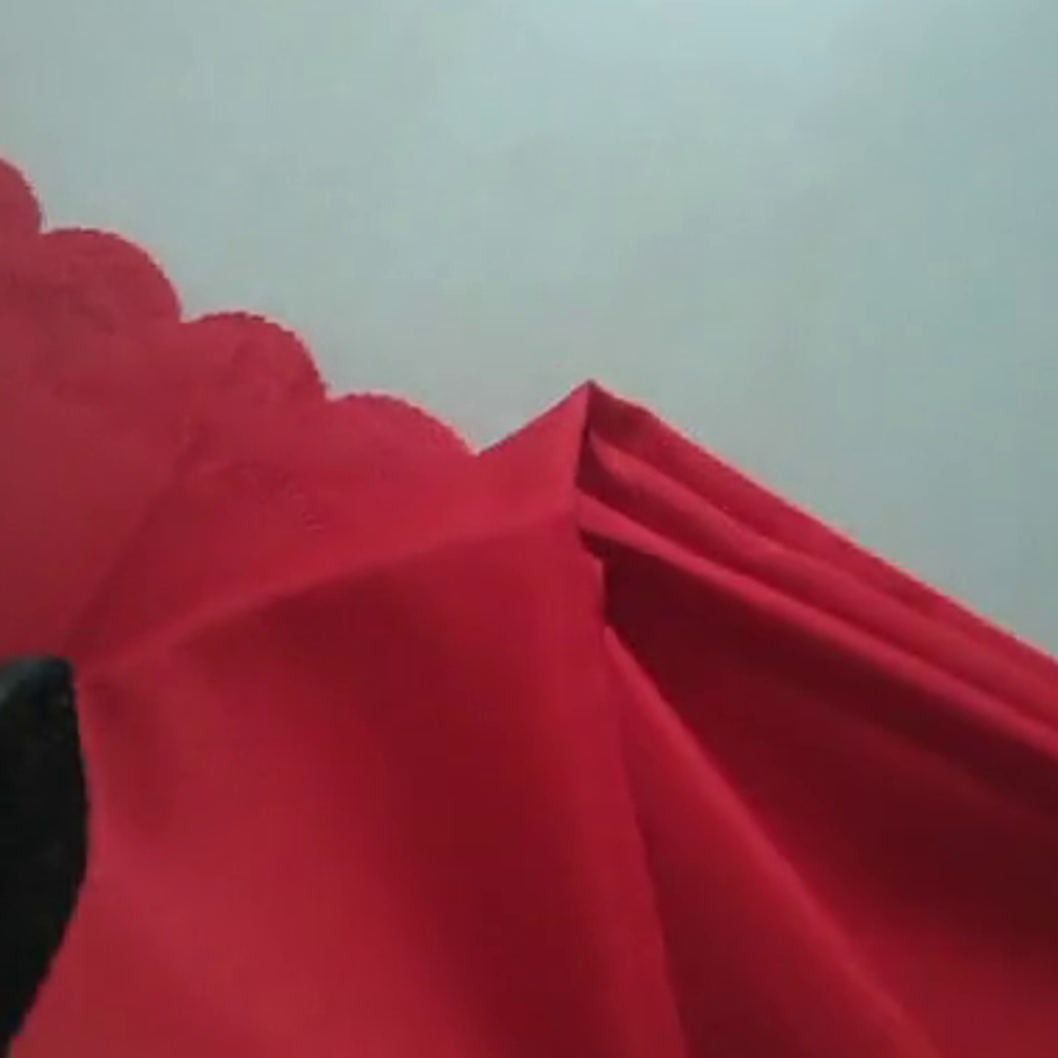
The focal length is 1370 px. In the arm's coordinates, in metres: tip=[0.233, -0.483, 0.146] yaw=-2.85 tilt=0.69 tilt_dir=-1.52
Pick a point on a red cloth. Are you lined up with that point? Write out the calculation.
Red cloth: pixel (563, 794)
Spot straight below the gripper: (481, 794)
Gap right in the picture ≈ 0.014 m
Gap up in the picture ≈ 0.000 m
Picture right, in the arm's axes = (cos(yaw), sin(yaw)) = (cos(-2.85), sin(-2.85)) = (-0.958, -0.287)
Picture up, in the arm's axes = (-sin(yaw), cos(yaw)) = (0.287, -0.958)
Move = gap right × picture right + gap up × picture up = 0.014 × (-0.958, -0.287) + 0.000 × (0.287, -0.958) = (-0.013, -0.004) m
Goal = tip + move = (0.233, -0.483) + (-0.013, -0.004) = (0.220, -0.487) m
Distance to move = √((-0.013)² + (-0.004)²) = 0.014 m
Lined up (within 0.02 m)? 0.014 < 0.02, so yes
